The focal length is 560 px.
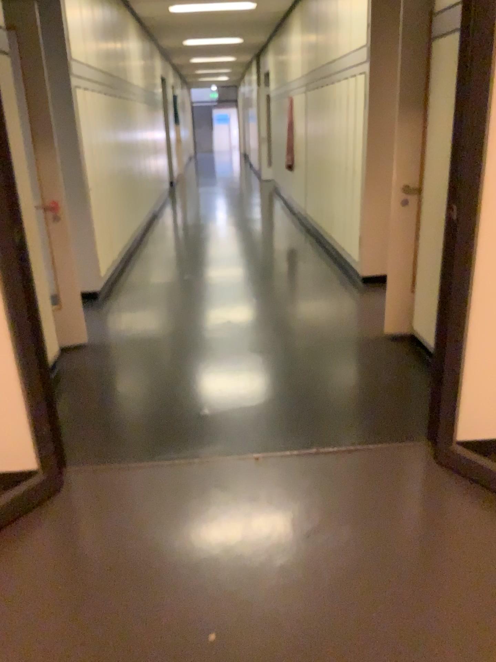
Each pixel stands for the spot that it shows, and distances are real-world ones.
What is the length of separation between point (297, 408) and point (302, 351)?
0.78 meters

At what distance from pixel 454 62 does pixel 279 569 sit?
2437 millimetres

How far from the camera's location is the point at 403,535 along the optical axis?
6.79ft

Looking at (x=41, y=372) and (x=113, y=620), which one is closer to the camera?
(x=113, y=620)

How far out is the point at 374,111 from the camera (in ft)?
15.2

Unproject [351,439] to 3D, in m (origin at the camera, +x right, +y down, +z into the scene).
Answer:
(0.51, 0.56, 2.70)

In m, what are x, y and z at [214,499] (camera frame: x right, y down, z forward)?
(-0.14, 0.73, 2.32)

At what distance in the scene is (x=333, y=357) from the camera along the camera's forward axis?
3.64m

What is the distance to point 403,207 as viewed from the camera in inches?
148

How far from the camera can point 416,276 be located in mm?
3623

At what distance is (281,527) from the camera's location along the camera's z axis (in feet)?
7.02

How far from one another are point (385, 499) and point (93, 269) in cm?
340

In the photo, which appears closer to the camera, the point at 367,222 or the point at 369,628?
the point at 369,628

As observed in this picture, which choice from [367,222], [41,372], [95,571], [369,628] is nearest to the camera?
[369,628]

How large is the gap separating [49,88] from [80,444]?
7.25ft

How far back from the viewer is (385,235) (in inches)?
187

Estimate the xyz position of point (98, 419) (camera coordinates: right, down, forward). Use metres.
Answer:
(-0.79, 0.51, 2.98)

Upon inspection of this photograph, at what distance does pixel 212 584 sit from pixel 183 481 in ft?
2.02

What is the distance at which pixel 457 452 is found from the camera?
237 cm

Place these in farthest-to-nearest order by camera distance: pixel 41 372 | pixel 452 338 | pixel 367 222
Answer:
pixel 367 222 → pixel 41 372 → pixel 452 338

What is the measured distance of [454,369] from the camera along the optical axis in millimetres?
2268

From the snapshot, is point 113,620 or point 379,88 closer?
point 113,620

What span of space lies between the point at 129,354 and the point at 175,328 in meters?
0.54
